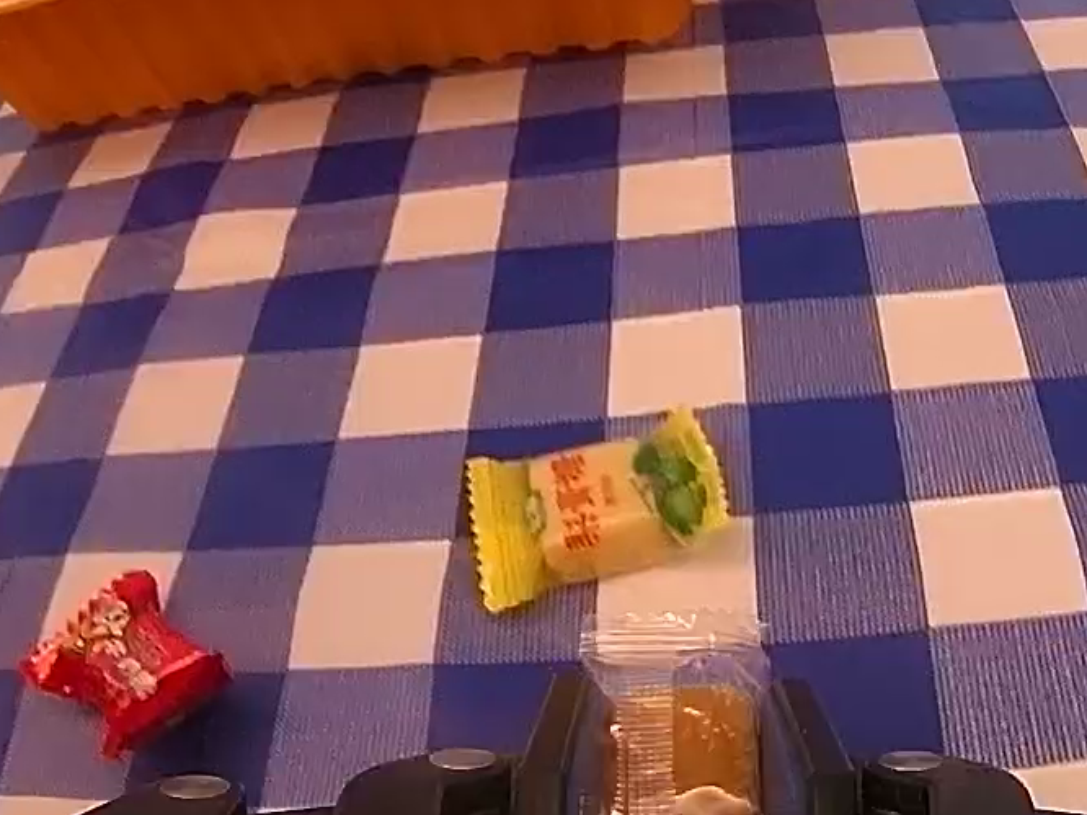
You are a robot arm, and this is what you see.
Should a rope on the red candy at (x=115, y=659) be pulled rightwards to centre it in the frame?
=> yes
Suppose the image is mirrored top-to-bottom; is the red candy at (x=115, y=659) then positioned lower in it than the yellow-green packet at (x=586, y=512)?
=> no
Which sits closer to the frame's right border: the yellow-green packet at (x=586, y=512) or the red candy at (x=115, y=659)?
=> the yellow-green packet
